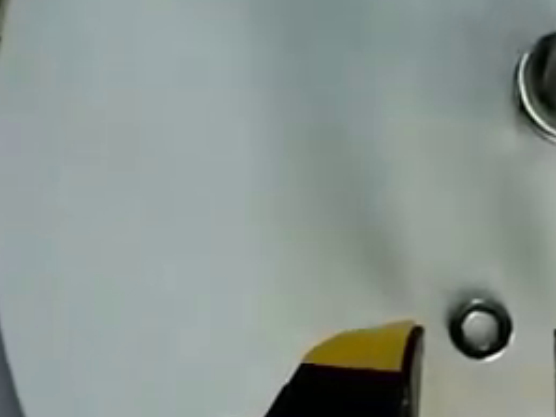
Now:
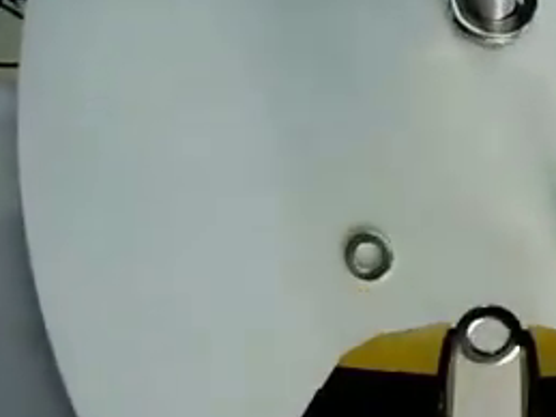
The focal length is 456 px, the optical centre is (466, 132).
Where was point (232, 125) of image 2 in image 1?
[219, 192]
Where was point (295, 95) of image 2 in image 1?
[298, 168]
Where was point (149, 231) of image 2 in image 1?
[118, 296]
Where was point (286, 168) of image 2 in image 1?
[281, 262]
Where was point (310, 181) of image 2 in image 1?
[310, 284]
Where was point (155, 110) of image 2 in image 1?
[130, 150]
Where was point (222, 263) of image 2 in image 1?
[200, 356]
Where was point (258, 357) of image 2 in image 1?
out of view
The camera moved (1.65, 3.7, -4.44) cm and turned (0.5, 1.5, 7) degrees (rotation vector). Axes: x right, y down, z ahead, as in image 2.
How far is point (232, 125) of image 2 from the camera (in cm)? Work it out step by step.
Same point in image 1: (219, 192)
Lens distortion: too large to triangulate
Estimated depth ≈ 18.9 cm
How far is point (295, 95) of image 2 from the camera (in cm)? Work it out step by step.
Same point in image 1: (298, 168)
Lens distortion: too large to triangulate
Estimated depth ≈ 19.2 cm
